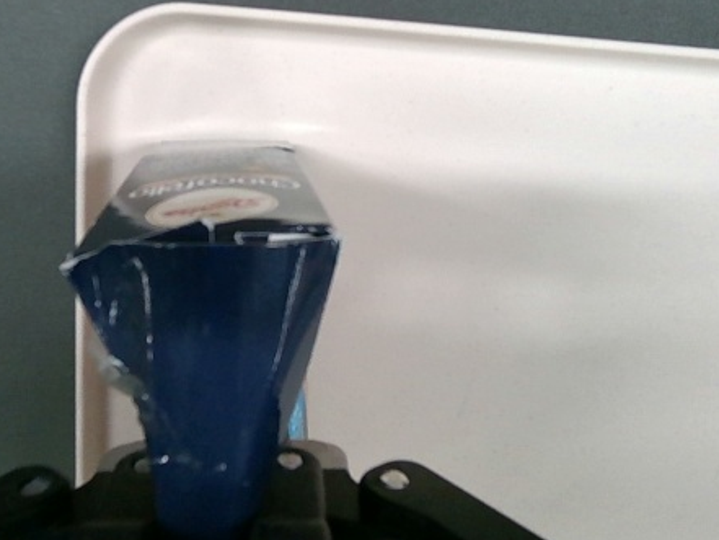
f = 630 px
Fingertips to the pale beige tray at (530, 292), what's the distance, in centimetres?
Close to 11.7 cm.
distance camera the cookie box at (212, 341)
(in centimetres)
9.8 cm.
